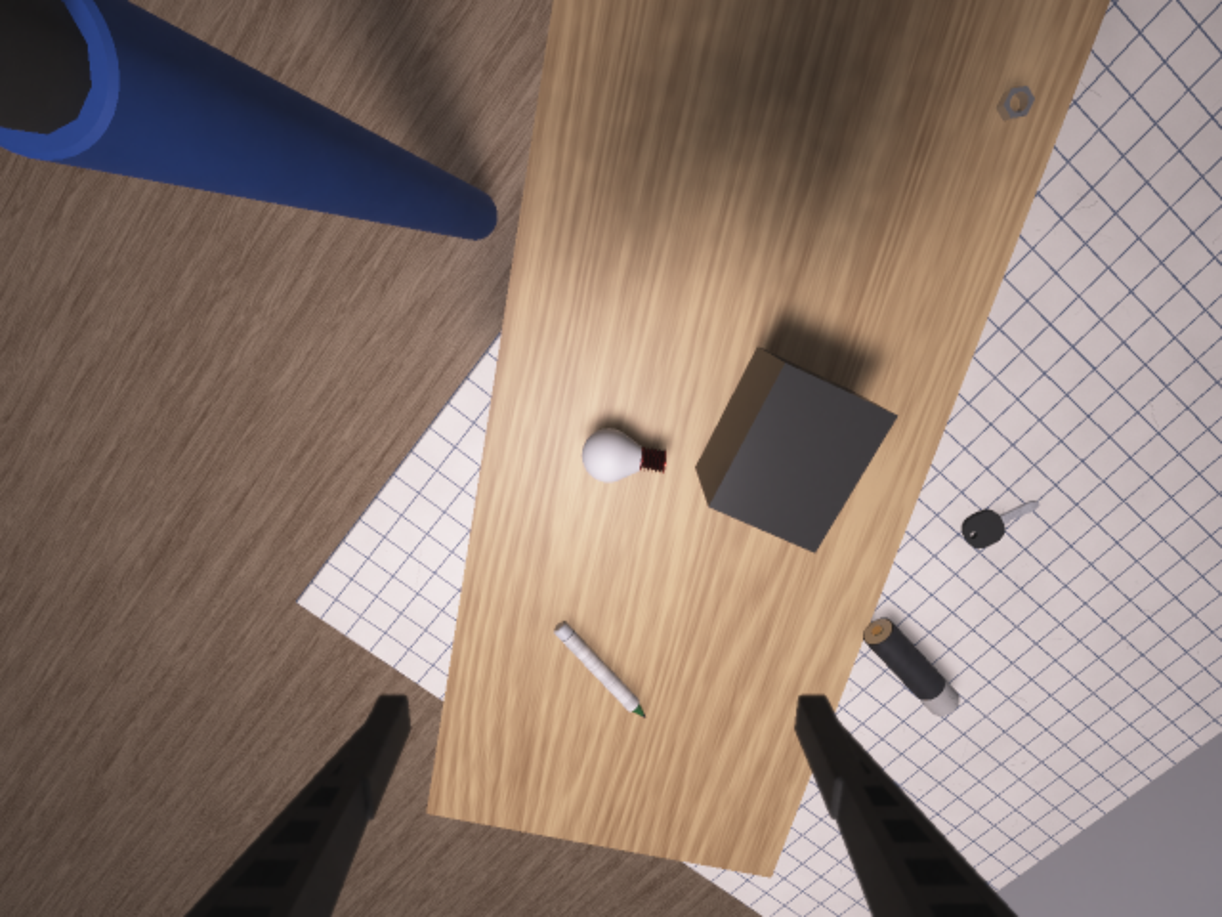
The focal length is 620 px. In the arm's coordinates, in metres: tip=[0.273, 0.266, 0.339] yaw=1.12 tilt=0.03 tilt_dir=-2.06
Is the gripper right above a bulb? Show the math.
Bulb: pixel (619, 455)
Where the gripper would land: (619, 418)
Error right in the image ≈ 0.001 m
Error up in the image ≈ -0.013 m
Image right, in the arm's axes = (cos(yaw), sin(yaw)) = (cos(1.12), sin(1.12)) = (0.436, 0.900)
Image up, in the arm's axes = (-sin(yaw), cos(yaw)) = (-0.900, 0.436)
Move = error right × image right + error up × image up = 0.001 × (0.436, 0.900) + (-0.013) × (-0.900, 0.436) = (0.012, -0.005) m
Target = tip + move = (0.273, 0.266) + (0.012, -0.005) = (0.285, 0.261) m
Distance to move = √(0.012² + (-0.005)²) = 0.013 m
Lined up (within 0.02 m)? 0.013 < 0.02, so yes
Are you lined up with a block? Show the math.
Block: pixel (789, 449)
Where the gripper would land: (619, 418)
Error right in the image ≈ 0.081 m
Error up in the image ≈ 0.002 m
Image right, in the arm's axes = (cos(yaw), sin(yaw)) = (cos(1.12), sin(1.12)) = (0.436, 0.900)
Image up, in the arm's axes = (-sin(yaw), cos(yaw)) = (-0.900, 0.436)
Move = error right × image right + error up × image up = 0.081 × (0.436, 0.900) + 0.002 × (-0.900, 0.436) = (0.034, 0.074) m
Target = tip + move = (0.273, 0.266) + (0.034, 0.074) = (0.307, 0.340) m
Distance to move = √(0.034² + 0.074²) = 0.081 m
Lined up (within 0.02 m)? 0.081 ≥ 0.02, so no
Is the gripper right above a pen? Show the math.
Pen: pixel (598, 667)
Where the gripper would land: (619, 418)
Error right in the image ≈ -0.010 m
Error up in the image ≈ -0.160 m
Image right, in the arm's axes = (cos(yaw), sin(yaw)) = (cos(1.12), sin(1.12)) = (0.436, 0.900)
Image up, in the arm's axes = (-sin(yaw), cos(yaw)) = (-0.900, 0.436)
Move = error right × image right + error up × image up = -0.010 × (0.436, 0.900) + (-0.160) × (-0.900, 0.436) = (0.140, -0.079) m
Target = tip + move = (0.273, 0.266) + (0.140, -0.079) = (0.413, 0.187) m
Distance to move = √(0.140² + (-0.079)²) = 0.161 m
Lined up (within 0.02 m)? 0.161 ≥ 0.02, so no
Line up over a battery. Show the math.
Battery: pixel (911, 667)
Where the gripper would land: (619, 418)
Error right in the image ≈ 0.180 m
Error up in the image ≈ -0.147 m
Image right, in the arm's axes = (cos(yaw), sin(yaw)) = (cos(1.12), sin(1.12)) = (0.436, 0.900)
Image up, in the arm's axes = (-sin(yaw), cos(yaw)) = (-0.900, 0.436)
Move = error right × image right + error up × image up = 0.180 × (0.436, 0.900) + (-0.147) × (-0.900, 0.436) = (0.211, 0.098) m
Target = tip + move = (0.273, 0.266) + (0.211, 0.098) = (0.484, 0.364) m
Distance to move = √(0.211² + 0.098²) = 0.233 m
Lined up already (within 0.02 m)? 0.233 ≥ 0.02, so no
